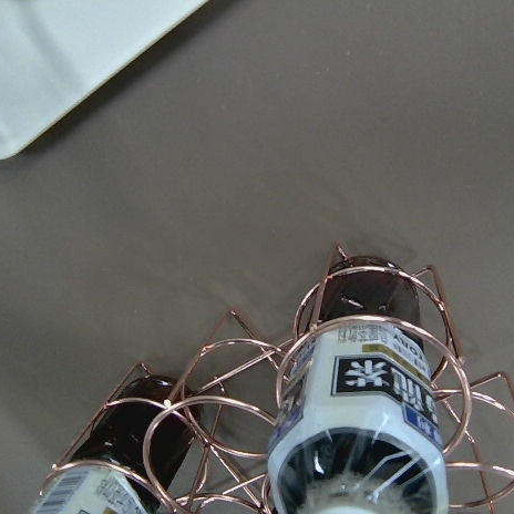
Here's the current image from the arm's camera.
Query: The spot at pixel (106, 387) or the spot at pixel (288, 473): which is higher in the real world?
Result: The spot at pixel (288, 473).
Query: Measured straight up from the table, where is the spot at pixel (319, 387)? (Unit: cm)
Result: 16.1 cm.
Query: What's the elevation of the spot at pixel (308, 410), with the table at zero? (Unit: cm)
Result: 17.1 cm.
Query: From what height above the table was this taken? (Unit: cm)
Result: 31.9 cm.
